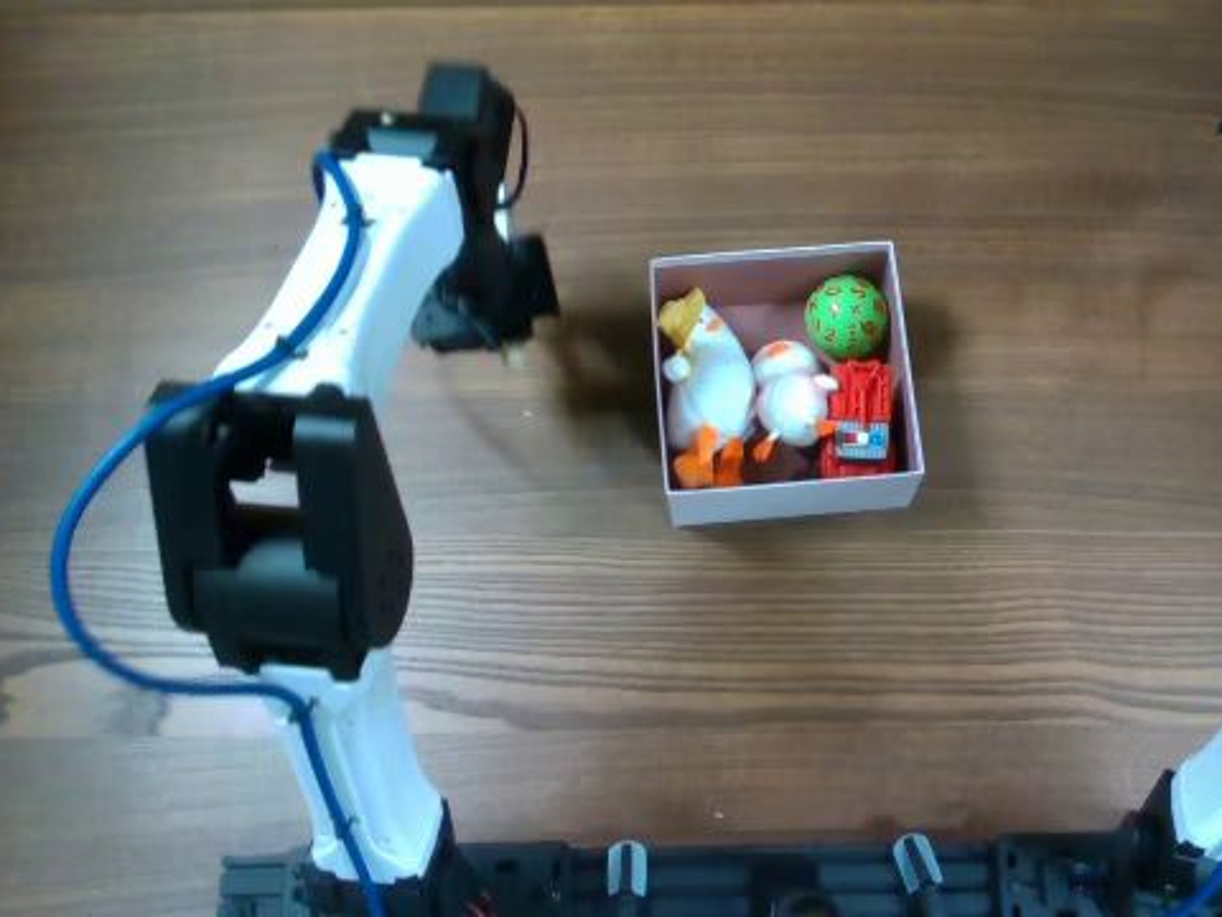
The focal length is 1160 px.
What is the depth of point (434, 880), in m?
0.688
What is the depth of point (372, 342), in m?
0.539
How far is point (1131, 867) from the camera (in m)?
0.711
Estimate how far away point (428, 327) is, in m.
0.797
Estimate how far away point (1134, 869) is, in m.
0.712
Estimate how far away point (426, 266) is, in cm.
60.6
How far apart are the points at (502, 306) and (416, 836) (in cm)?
34.2
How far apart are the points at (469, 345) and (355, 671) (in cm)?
32.9
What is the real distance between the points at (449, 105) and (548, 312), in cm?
15.3
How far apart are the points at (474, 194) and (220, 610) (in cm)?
26.6
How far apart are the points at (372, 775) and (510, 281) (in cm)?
33.4
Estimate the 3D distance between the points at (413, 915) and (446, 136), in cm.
44.7
